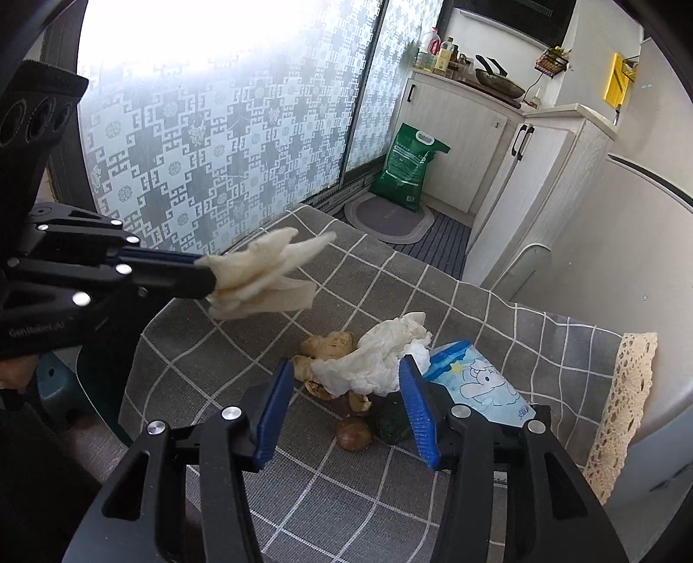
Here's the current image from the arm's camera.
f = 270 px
The estimated distance from the grey checked table at pixel x=243, y=347 to the white crumpled tissue at pixel x=377, y=360 is 81 mm.
Relative to the camera, the white crumpled tissue at pixel x=377, y=360 sits at a depth of 134 mm.
The depth at the blue tissue pack at pixel x=477, y=381 is 137 mm.
The cream wad at pixel x=264, y=273 lies at roughly 130 mm from the camera.
The depth of the grey checked table at pixel x=243, y=347 is 153 mm.
The image puts pixel x=212, y=86 at a depth of 329 mm.
Seen from the camera, pixel x=394, y=421 lies at a depth of 128 mm.
